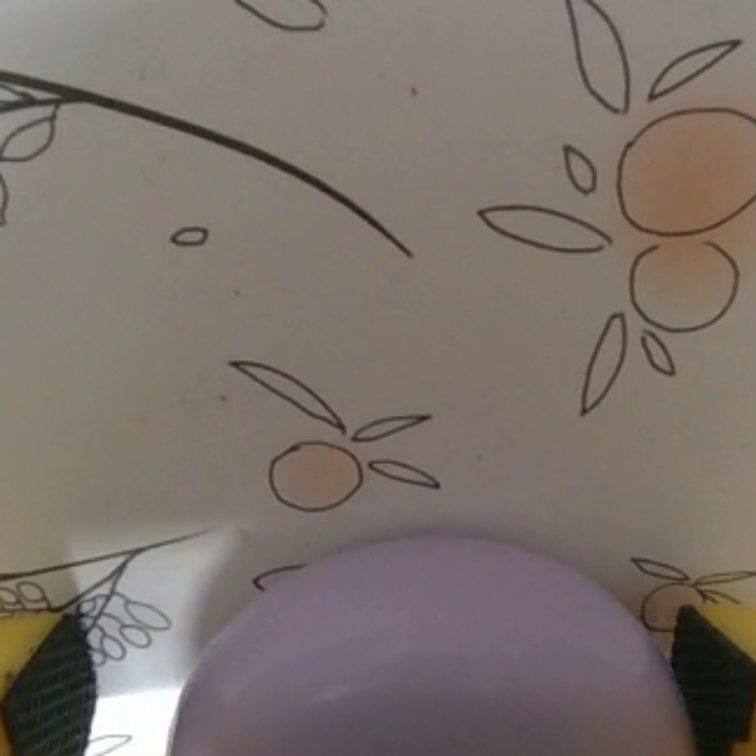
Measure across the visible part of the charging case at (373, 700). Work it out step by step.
Physical size: about 4.6 cm
Opposite edges: (181, 700), (682, 700)
Size in the image = 682 - 181 = 501 px
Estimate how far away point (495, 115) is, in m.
0.072
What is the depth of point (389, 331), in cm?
7.9
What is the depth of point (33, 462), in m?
0.083
